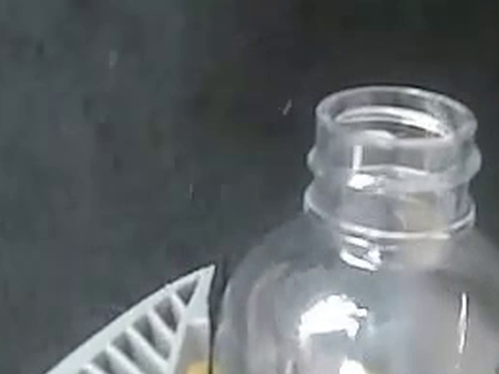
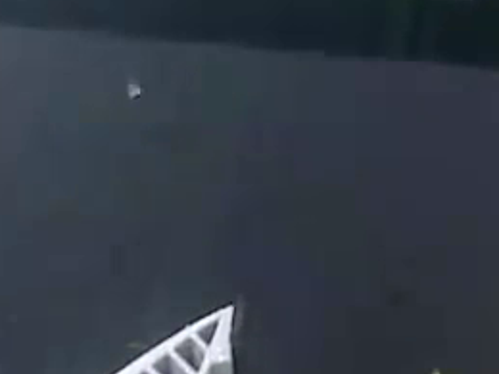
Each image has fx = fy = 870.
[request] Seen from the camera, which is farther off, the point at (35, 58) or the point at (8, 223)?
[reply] the point at (35, 58)
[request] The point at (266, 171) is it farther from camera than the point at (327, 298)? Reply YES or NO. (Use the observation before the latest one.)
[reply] YES
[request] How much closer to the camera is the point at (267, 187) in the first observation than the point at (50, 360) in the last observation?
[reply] 149 mm
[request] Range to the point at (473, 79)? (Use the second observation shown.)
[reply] 446 mm
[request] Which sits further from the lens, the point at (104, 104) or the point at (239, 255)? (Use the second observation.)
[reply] the point at (104, 104)
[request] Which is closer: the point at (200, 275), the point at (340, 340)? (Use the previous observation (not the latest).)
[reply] the point at (340, 340)
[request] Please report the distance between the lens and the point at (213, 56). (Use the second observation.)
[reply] 462 mm
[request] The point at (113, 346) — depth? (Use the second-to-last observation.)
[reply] 113 mm
